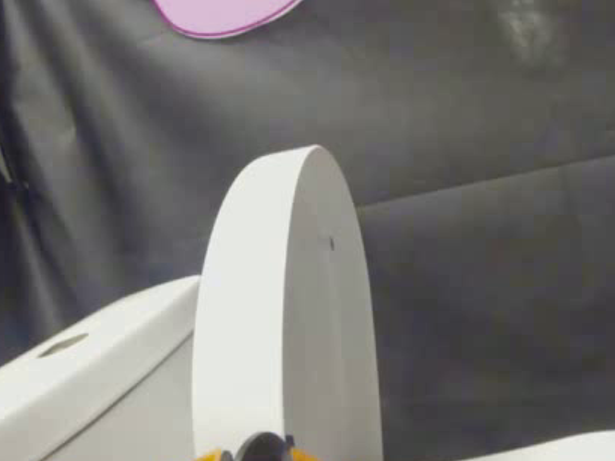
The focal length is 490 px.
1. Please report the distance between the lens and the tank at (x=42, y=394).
The camera is 9.2 in from the tank at (x=42, y=394).
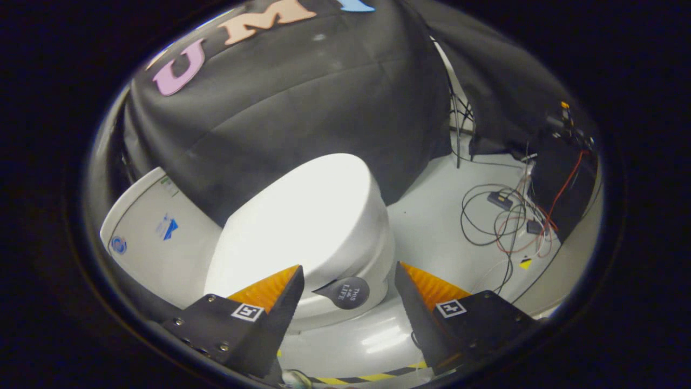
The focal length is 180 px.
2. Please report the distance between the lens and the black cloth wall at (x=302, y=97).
The camera is 19.8 in from the black cloth wall at (x=302, y=97).
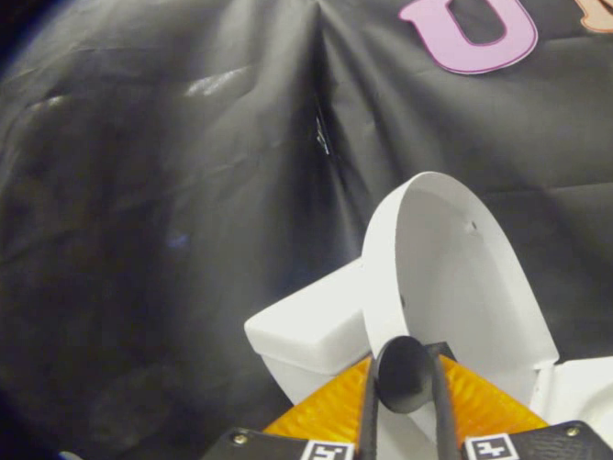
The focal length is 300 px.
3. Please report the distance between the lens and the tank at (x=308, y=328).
The camera is 7.5 in from the tank at (x=308, y=328).
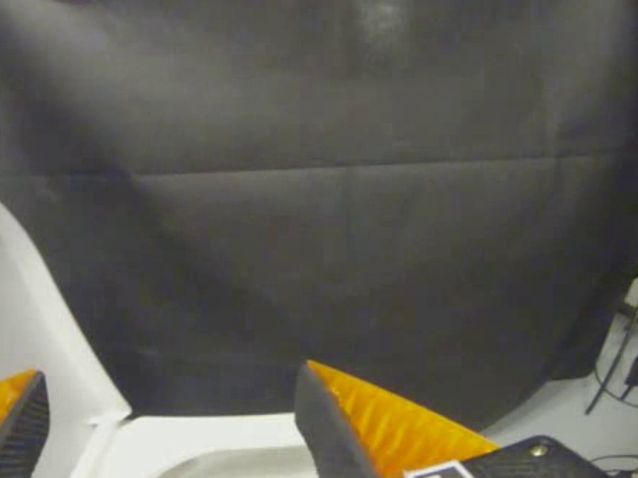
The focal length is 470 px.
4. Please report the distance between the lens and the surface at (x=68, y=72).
The camera is 23.8 in from the surface at (x=68, y=72).
